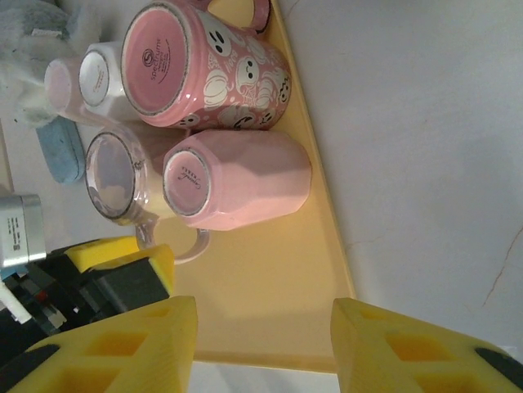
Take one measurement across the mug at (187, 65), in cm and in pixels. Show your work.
Actual span ≈ 13.6 cm
Endpoints: (122, 65), (288, 65)
Apparent span = 288 - 122 = 166 px
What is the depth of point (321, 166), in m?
0.280
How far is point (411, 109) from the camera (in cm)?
23.9
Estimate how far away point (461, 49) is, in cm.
21.8
